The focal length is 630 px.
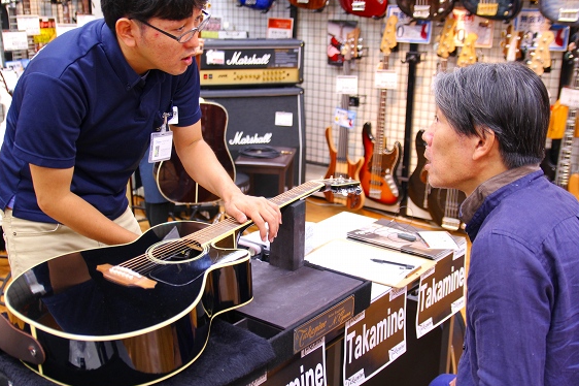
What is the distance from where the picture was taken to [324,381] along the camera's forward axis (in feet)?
5.74

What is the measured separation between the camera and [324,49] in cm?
513

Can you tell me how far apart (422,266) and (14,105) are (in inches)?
51.2

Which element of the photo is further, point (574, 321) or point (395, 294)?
point (395, 294)

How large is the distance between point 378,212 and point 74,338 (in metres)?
4.04

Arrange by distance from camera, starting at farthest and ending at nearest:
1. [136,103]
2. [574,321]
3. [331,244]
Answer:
[331,244] → [136,103] → [574,321]

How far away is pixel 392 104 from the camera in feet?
16.0

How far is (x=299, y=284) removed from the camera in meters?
1.73

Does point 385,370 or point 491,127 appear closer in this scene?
point 491,127

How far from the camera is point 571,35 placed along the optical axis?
158 inches

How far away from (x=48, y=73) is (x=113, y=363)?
0.71 metres

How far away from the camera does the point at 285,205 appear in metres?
1.76

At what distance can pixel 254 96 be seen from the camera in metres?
4.62

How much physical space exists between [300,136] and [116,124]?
10.5 ft

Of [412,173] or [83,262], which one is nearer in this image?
[83,262]

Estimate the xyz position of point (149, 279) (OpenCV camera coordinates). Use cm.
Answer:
(-30, 18, 136)

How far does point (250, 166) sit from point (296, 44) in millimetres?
1105

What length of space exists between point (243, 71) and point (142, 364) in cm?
362

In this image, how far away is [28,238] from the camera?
5.61 feet

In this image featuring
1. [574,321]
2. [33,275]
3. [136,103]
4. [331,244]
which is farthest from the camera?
[331,244]

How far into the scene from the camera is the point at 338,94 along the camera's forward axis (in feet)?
16.8

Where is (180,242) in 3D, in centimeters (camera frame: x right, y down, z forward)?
(-27, 12, 155)

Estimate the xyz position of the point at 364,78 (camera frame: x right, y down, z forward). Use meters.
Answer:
(0.59, -0.90, 4.98)
